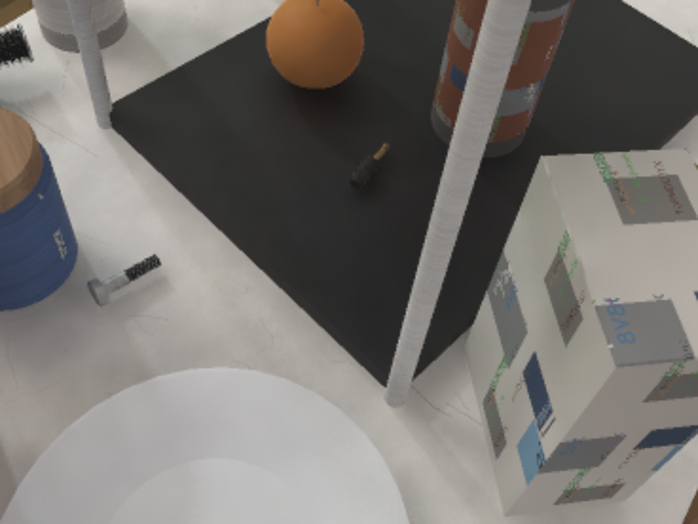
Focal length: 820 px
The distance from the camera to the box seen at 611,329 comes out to 0.277 metres.
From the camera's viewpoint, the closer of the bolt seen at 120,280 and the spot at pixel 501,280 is the spot at pixel 501,280.
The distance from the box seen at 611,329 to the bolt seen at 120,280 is 0.273 metres.
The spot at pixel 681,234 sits 0.301 metres from the camera.
